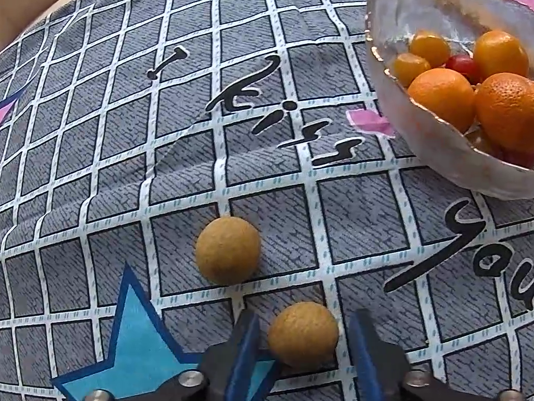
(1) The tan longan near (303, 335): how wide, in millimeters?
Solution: 25 millimeters.
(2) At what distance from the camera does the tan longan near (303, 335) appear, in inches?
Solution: 4 inches.
